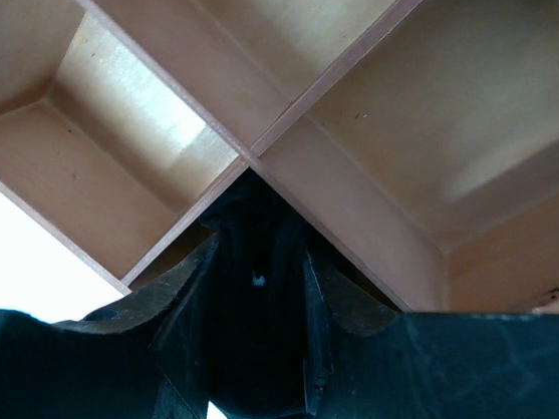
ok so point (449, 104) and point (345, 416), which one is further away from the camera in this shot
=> point (449, 104)
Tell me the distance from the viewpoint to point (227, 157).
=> 16.4 cm
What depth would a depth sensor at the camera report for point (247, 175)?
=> 13.9 cm
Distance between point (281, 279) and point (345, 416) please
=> 7.0 cm
